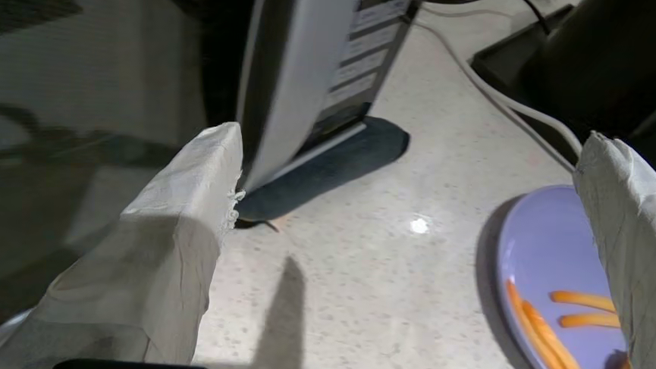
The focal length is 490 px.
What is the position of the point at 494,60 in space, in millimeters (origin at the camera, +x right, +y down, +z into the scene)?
(168, -125, 478)

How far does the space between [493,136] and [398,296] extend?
0.185 m

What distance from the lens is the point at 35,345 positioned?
72 mm

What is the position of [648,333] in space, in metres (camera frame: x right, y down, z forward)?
(0.060, 0.028, 0.088)

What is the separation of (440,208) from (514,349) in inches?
4.26

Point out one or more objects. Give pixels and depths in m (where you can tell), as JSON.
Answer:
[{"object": "curved silver handle band", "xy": [302, 33]}, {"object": "black kettle", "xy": [642, 10], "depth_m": 0.378}]

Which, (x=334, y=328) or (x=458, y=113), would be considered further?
(x=458, y=113)

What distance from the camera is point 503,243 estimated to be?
13.34 inches

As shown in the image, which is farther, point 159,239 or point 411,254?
point 411,254

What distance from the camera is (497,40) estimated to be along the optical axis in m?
0.505

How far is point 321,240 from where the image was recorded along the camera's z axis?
32.3 cm

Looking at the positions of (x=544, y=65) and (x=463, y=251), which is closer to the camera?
(x=463, y=251)

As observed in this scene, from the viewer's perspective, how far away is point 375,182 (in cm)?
36.1

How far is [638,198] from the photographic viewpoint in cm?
9.5

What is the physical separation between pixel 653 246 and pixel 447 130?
0.327m

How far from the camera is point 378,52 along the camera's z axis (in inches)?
10.79

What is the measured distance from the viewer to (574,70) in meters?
0.442

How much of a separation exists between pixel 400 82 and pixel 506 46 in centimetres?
15.2
